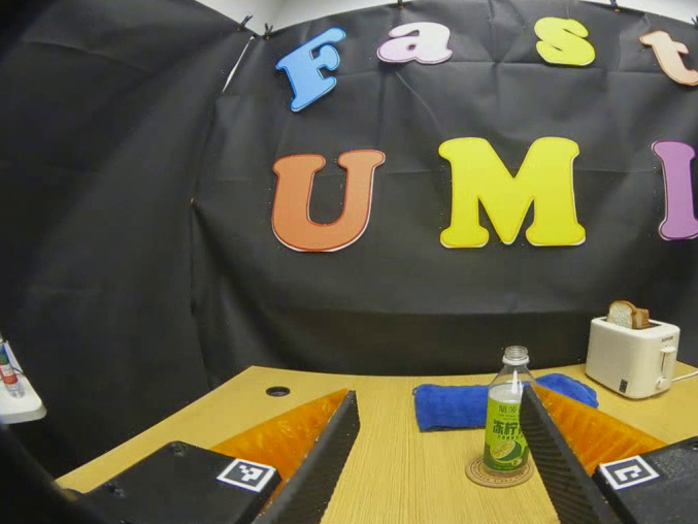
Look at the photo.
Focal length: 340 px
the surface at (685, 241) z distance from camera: 477 millimeters.
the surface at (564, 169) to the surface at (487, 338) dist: 485 millimeters.
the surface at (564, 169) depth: 614 millimeters.
